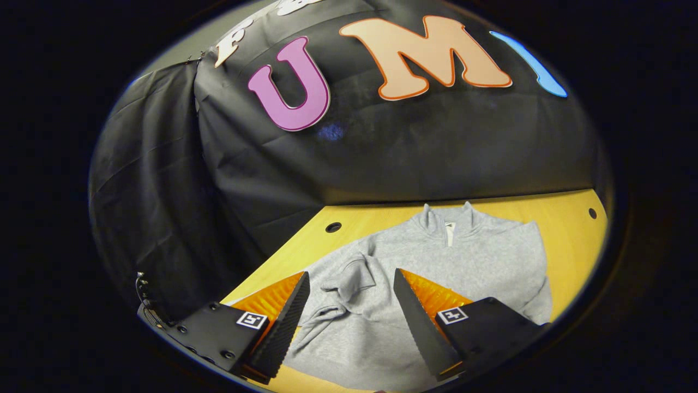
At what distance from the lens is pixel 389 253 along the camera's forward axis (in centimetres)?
35.9

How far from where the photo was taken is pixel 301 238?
52.2 cm

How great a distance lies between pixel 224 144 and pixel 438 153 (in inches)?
27.47

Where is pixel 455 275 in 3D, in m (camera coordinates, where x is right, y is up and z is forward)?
(0.180, -0.143, 0.233)

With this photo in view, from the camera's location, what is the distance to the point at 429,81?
0.275 m

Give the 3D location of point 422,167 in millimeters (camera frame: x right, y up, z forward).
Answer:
(187, 97, 411)

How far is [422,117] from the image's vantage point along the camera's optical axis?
0.336 meters

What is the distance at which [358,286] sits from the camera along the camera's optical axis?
281 millimetres

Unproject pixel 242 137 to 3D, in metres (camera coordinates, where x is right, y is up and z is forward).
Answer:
(-0.359, 0.242, 0.471)

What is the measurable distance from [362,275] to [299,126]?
444 millimetres

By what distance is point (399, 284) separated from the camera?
129mm

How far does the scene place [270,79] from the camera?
0.340 m

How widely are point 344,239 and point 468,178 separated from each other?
0.370m

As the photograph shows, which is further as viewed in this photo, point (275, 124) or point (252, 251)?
point (252, 251)

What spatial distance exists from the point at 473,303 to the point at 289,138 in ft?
1.770

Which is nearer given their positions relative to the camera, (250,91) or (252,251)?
(250,91)

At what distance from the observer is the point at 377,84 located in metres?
0.321

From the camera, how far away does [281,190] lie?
586 mm

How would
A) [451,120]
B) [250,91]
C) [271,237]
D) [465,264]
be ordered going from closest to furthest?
[465,264] < [451,120] < [250,91] < [271,237]

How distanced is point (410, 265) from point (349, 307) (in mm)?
148

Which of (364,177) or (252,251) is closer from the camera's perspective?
(364,177)

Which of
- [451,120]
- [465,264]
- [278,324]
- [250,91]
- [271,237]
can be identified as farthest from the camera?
[271,237]

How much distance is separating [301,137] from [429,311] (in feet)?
1.645
